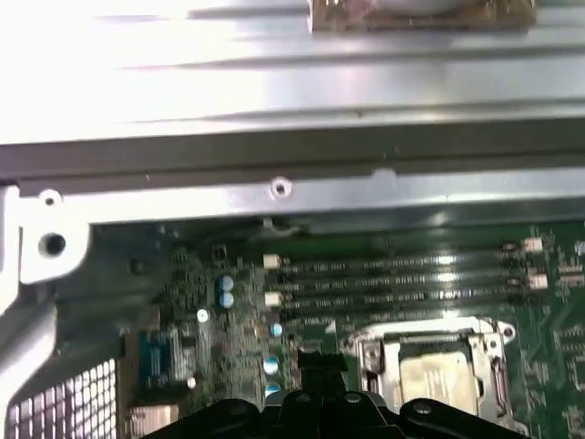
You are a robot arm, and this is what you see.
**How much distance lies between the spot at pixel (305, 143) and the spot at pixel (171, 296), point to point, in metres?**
0.175 metres

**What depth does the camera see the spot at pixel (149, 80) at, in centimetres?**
26.3 centimetres

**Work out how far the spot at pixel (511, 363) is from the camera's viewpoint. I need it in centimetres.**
23.0 centimetres

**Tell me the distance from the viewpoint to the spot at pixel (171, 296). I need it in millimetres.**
234 millimetres

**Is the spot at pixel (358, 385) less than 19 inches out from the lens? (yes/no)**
yes

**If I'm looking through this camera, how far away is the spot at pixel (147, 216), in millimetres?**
86 millimetres

